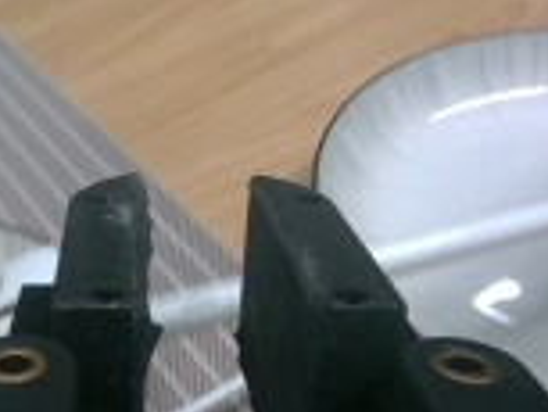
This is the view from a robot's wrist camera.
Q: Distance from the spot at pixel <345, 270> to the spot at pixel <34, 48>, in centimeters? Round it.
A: 39 cm
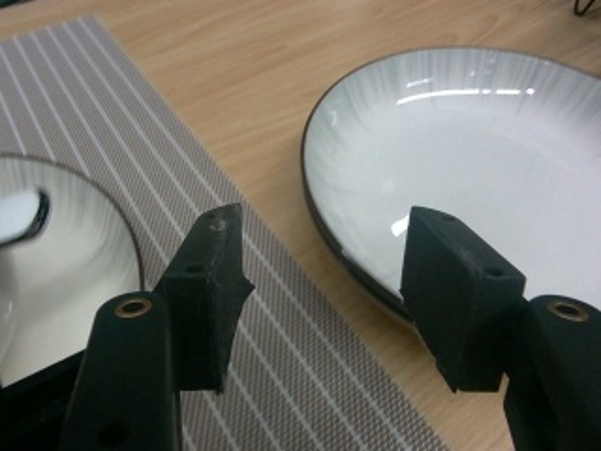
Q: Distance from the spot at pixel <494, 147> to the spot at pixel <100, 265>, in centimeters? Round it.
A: 21 cm
